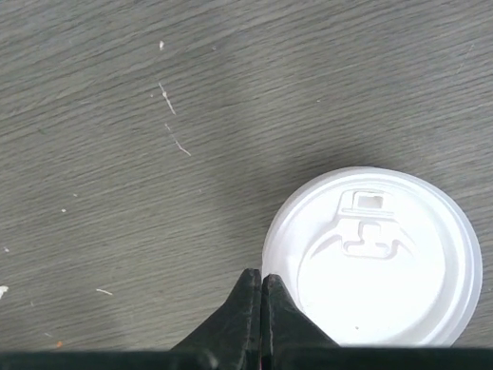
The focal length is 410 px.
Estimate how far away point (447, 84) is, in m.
0.191
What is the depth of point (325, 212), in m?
0.173
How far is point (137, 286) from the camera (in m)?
0.233
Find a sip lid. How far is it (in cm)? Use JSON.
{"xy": [371, 247], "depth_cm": 17.5}
